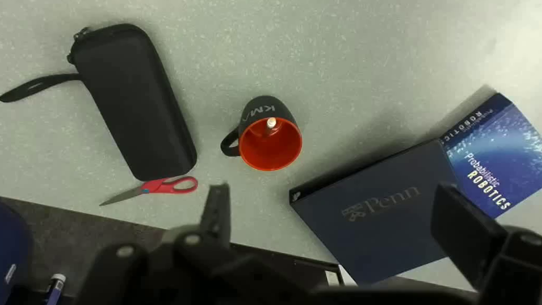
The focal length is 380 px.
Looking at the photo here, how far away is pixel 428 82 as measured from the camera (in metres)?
0.603

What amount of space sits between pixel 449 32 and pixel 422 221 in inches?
12.13

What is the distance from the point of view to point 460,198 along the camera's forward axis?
14.5cm

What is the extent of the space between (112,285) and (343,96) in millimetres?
544

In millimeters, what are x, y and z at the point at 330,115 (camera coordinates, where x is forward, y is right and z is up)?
(619, 95, 59)

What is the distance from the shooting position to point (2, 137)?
0.577 m

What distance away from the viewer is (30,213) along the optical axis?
163.1cm

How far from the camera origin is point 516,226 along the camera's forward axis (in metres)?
0.823

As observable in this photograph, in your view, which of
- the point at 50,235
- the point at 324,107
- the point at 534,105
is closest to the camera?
the point at 324,107

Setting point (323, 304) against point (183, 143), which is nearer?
point (323, 304)

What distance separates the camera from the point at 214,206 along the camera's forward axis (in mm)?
136

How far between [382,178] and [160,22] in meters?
0.408

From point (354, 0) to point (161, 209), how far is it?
0.471 meters

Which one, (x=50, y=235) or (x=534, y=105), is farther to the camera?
(x=50, y=235)

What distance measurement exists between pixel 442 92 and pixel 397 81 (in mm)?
80

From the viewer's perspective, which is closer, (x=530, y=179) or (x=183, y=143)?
(x=183, y=143)

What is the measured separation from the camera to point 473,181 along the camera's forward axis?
0.674 m

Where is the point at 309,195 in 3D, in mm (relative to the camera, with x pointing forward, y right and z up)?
(650, 64, -72)

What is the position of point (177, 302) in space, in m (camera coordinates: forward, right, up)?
(0.114, -0.028, -0.045)

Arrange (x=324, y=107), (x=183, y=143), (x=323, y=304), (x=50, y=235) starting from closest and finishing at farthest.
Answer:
(x=323, y=304) → (x=183, y=143) → (x=324, y=107) → (x=50, y=235)

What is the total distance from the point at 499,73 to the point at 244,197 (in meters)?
0.458

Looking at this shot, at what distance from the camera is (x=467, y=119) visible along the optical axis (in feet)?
2.082

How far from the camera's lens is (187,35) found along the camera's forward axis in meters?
0.522
